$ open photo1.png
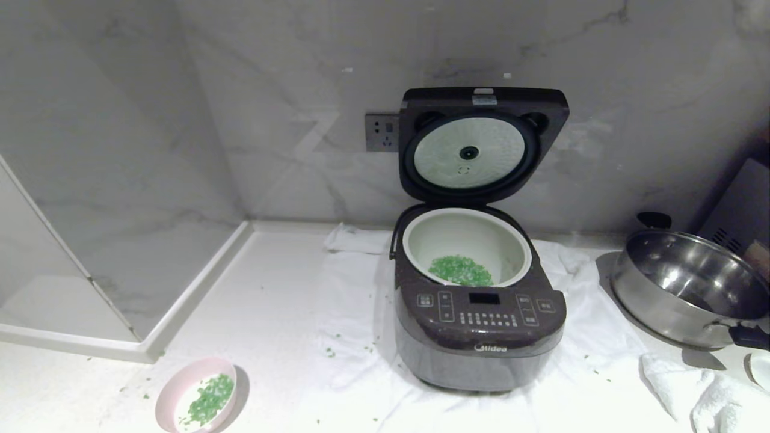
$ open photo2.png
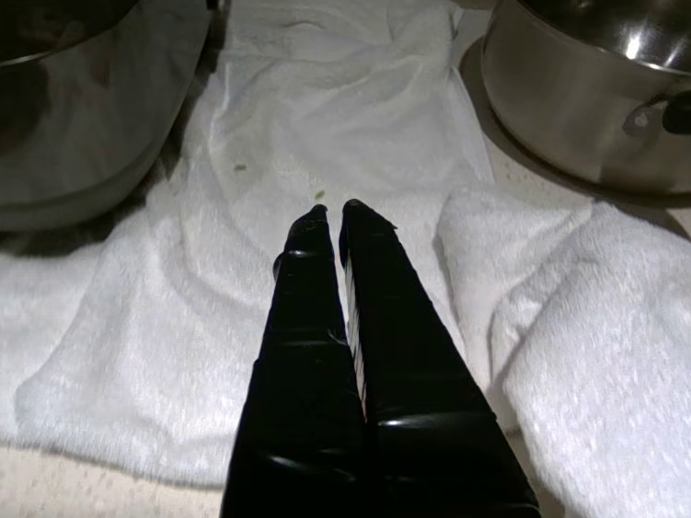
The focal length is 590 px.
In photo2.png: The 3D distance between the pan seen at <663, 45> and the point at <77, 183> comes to 50.8 cm.
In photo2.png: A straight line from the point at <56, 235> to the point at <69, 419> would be 13.6 cm long.
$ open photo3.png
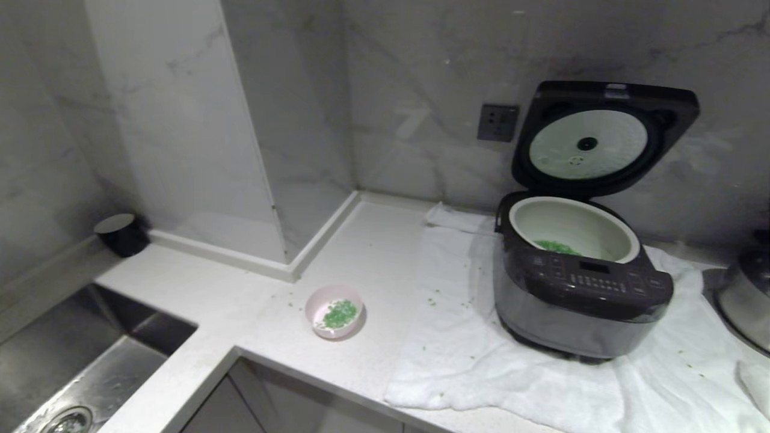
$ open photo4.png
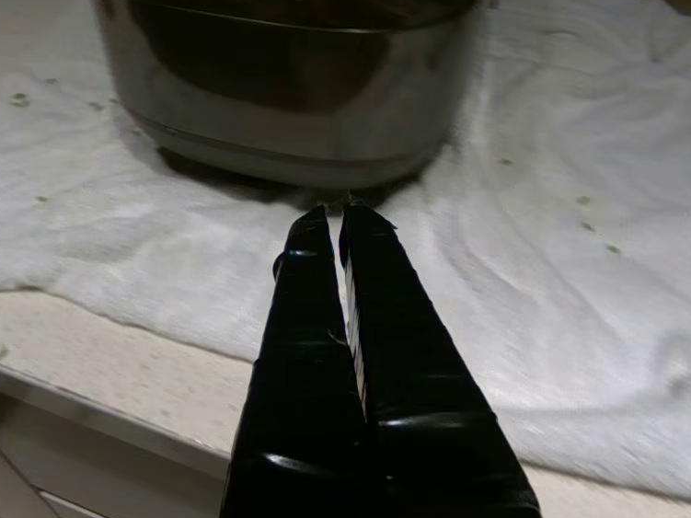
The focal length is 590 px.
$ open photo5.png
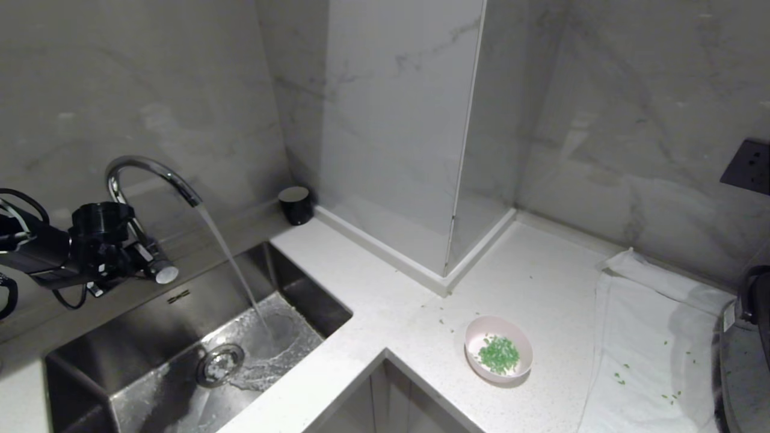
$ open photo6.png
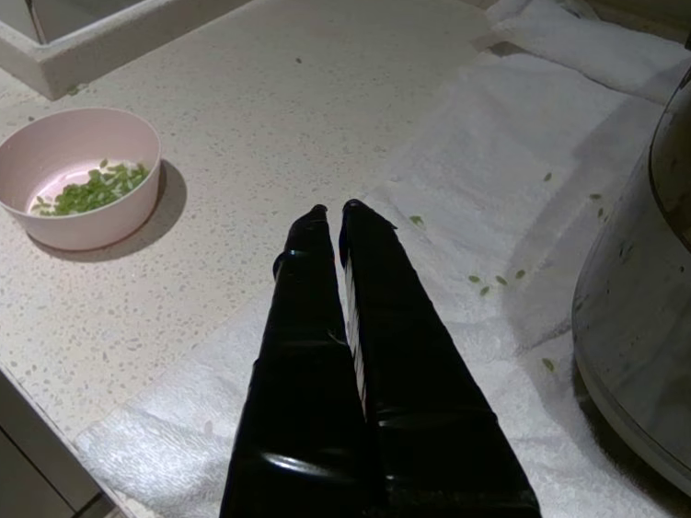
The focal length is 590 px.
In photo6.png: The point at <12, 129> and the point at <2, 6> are 11.8 cm apart.
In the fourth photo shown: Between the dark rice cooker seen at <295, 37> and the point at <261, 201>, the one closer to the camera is the dark rice cooker seen at <295, 37>.
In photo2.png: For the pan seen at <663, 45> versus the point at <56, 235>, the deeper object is the pan seen at <663, 45>.
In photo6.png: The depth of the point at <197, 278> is 39.1 cm.
